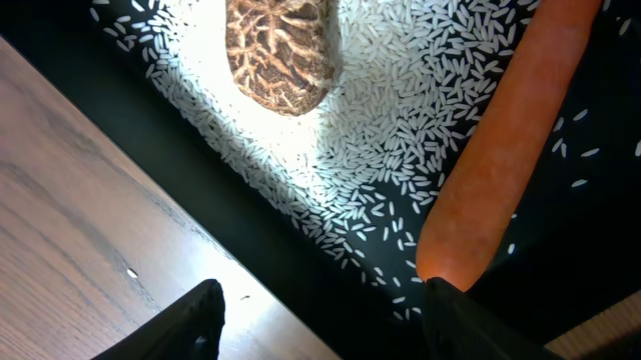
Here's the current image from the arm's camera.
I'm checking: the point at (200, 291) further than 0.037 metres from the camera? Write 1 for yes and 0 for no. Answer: 1
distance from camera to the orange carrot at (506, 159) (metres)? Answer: 0.124 metres.
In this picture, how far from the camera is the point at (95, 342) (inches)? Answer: 7.9 inches.
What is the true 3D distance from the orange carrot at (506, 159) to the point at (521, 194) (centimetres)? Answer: 1.7 centimetres.
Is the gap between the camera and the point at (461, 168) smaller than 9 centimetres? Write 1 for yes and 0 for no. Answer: 0
